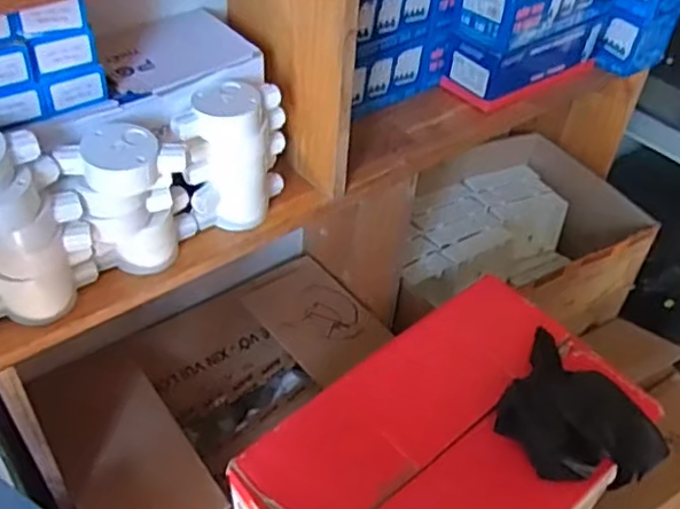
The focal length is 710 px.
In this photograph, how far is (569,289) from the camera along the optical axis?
3.606 ft

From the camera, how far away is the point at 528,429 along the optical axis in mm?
648

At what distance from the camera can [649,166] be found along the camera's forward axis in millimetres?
1498

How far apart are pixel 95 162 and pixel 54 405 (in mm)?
454

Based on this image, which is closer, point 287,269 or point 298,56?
point 298,56

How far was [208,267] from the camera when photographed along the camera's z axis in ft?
2.353

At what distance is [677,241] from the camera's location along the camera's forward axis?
1.462m

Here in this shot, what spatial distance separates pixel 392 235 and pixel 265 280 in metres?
0.228

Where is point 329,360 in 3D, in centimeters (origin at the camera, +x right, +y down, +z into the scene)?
(-1.5, 14.9, 98.1)

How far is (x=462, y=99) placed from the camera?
93.7 cm

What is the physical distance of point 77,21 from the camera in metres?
0.571

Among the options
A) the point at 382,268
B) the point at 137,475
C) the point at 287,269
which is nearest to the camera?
the point at 137,475

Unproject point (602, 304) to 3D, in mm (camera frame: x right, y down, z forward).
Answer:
(436, 85, 1193)

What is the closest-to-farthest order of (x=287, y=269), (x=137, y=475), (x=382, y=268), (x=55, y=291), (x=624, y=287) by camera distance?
(x=55, y=291)
(x=137, y=475)
(x=382, y=268)
(x=287, y=269)
(x=624, y=287)

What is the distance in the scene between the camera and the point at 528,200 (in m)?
1.258

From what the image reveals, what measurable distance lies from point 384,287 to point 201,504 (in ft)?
1.232

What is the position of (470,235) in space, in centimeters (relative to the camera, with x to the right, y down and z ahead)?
(21.5, -2.9, 118.1)

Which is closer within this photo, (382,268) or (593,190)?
(382,268)

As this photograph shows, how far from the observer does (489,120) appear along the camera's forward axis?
3.121ft

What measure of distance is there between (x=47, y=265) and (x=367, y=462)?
0.341 meters

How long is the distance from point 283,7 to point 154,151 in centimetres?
21.4

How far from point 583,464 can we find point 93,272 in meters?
0.486

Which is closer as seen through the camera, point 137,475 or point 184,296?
point 137,475
